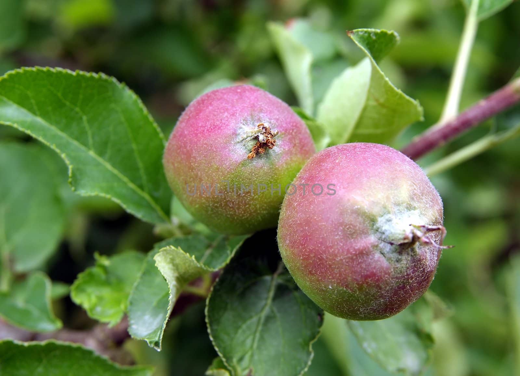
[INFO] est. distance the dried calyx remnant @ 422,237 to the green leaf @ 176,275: 63 mm
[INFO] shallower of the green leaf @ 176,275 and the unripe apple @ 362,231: the unripe apple
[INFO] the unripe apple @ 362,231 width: 39 mm
